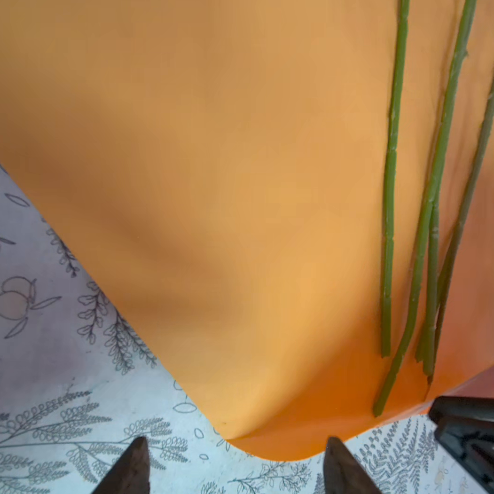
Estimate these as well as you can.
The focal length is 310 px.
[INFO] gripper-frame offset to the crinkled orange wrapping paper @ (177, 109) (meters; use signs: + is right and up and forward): [-0.022, 0.086, 0.074]
